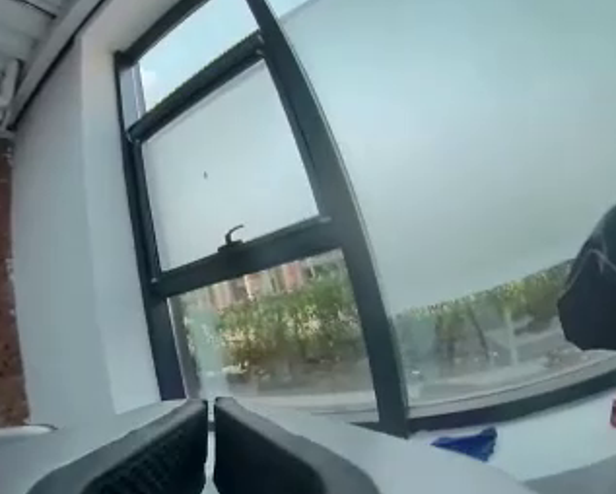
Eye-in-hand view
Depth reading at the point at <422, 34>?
95.5 cm
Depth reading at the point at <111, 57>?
137.3 cm
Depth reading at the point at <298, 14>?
111.6 cm
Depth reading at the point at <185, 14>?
131.0 cm
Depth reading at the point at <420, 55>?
95.5 cm
